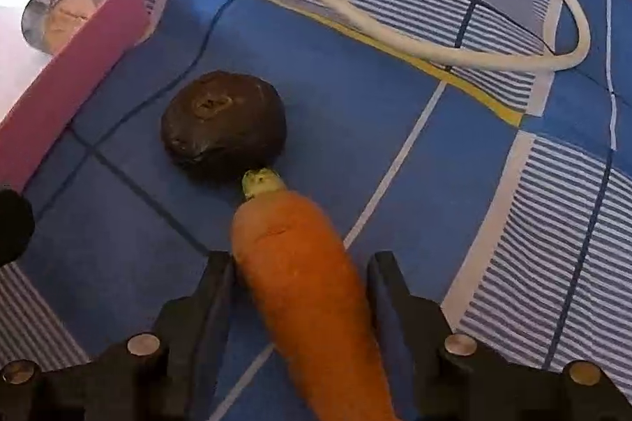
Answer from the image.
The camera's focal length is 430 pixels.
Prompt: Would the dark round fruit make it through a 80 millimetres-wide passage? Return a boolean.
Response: true

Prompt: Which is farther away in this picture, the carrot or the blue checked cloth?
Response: blue checked cloth

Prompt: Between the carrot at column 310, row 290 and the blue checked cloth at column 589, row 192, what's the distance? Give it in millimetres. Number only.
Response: 113

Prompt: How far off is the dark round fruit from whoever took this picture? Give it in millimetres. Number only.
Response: 135

